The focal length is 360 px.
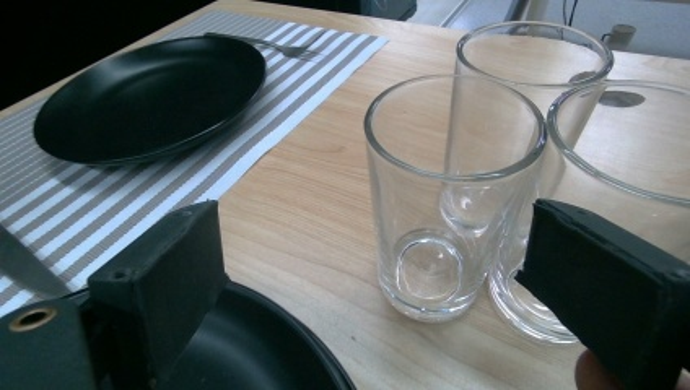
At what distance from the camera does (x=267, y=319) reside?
161 millimetres

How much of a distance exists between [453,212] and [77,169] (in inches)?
12.84

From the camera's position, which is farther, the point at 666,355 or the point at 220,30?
the point at 220,30

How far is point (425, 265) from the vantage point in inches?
5.71

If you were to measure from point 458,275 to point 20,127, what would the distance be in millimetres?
443

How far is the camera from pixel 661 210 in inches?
3.81

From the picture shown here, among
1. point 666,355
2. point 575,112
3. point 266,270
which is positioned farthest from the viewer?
point 266,270

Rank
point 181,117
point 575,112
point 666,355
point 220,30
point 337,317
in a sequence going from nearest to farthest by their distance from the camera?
point 666,355 < point 575,112 < point 337,317 < point 181,117 < point 220,30

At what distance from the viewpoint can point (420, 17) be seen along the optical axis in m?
2.017

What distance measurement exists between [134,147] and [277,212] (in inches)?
6.17

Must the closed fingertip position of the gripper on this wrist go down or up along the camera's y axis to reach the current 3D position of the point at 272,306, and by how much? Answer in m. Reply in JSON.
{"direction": "down", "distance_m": 0.045}

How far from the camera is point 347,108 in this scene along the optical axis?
32.8cm

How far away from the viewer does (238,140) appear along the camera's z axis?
1.011 feet

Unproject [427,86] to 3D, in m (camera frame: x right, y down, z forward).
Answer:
(0.035, -0.045, 0.147)

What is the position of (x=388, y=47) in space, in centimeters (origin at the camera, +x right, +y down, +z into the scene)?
(5.1, -16.7, 40.2)

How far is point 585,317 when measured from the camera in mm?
74

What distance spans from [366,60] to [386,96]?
0.877ft

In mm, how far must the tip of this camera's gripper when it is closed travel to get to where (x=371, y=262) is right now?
109

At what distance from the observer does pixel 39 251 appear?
245 millimetres

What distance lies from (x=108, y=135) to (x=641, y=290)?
0.382 metres

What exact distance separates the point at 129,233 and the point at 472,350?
0.233 metres

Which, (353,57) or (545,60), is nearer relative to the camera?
(545,60)

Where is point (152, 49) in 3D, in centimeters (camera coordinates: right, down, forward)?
(-21.6, -16.4, 39.5)

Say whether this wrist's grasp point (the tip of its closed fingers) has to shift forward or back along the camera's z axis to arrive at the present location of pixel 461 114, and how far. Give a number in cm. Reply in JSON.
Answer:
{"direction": "forward", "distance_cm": 4.7}

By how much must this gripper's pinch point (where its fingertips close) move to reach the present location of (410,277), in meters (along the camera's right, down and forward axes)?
(0.021, 0.030, 0.046)

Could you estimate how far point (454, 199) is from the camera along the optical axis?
11.1 cm

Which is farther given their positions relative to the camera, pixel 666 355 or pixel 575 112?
pixel 575 112
